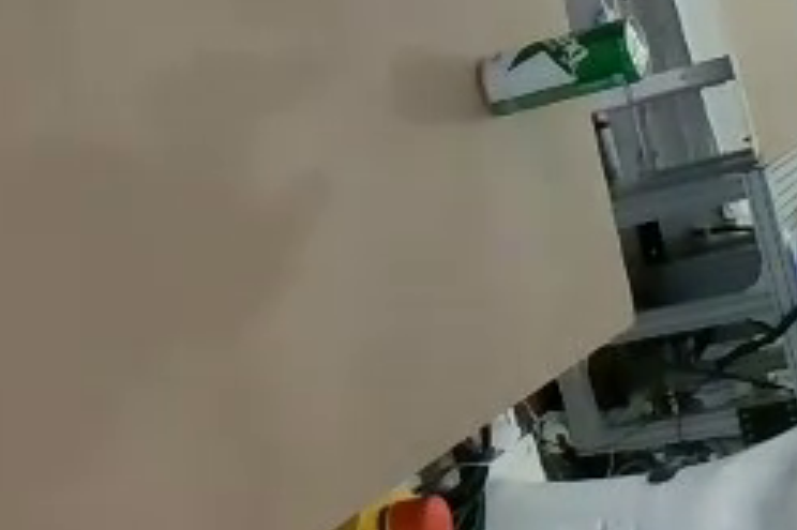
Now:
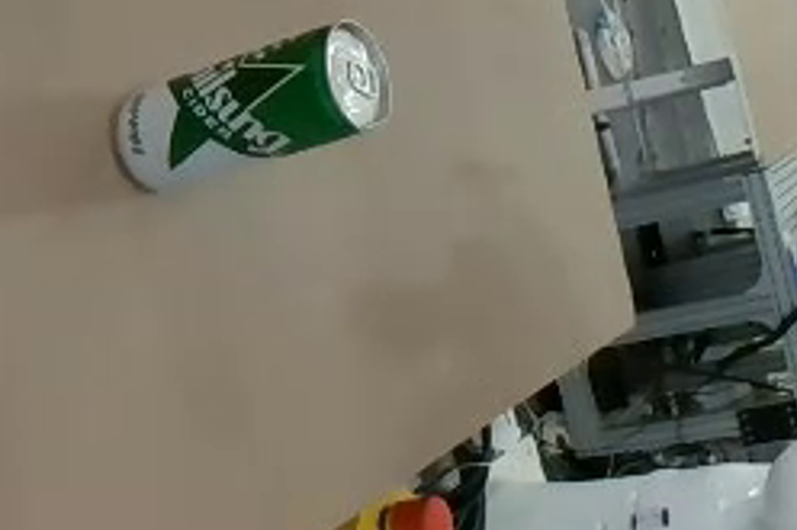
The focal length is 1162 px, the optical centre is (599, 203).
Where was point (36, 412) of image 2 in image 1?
[35, 413]
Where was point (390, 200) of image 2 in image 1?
[389, 200]
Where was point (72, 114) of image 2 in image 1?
[73, 117]
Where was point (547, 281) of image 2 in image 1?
[547, 280]
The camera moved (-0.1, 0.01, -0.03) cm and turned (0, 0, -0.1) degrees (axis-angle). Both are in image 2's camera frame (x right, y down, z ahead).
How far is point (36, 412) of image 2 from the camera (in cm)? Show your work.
In image 1: (35, 413)
Lens distortion: too large to triangulate
Estimated depth ≈ 45.2 cm
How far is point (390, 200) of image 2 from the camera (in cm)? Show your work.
In image 1: (389, 200)
Lens distortion: small
Corrected for the turn = (389, 200) rotated by (0, 0, 0.1) degrees = (389, 200)
Parallax in x = 389 − 390 = -1 px, too small to triangulate
Estimated depth ≈ 76.9 cm
